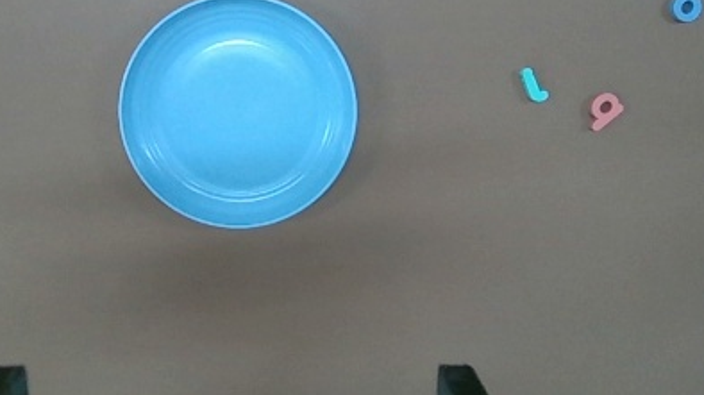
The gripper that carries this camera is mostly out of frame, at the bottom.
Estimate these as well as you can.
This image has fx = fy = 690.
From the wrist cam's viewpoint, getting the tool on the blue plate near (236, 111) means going up.
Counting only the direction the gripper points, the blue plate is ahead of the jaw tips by 43.2 cm.
